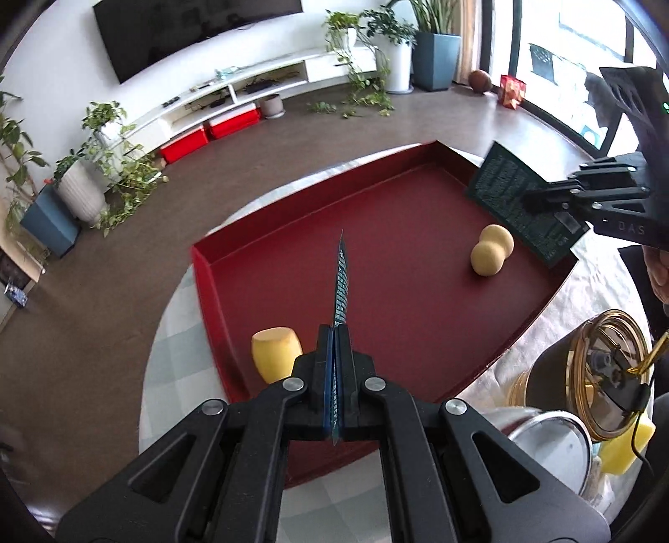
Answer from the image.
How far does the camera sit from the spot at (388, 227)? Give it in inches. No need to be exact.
11 inches.
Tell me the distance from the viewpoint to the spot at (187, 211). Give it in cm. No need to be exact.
111 centimeters.
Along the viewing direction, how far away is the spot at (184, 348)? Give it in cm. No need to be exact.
23 centimeters.
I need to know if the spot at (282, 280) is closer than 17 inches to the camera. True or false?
True.
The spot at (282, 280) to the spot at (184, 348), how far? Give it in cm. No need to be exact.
13 centimeters.
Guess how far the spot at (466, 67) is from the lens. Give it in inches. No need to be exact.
61 inches.
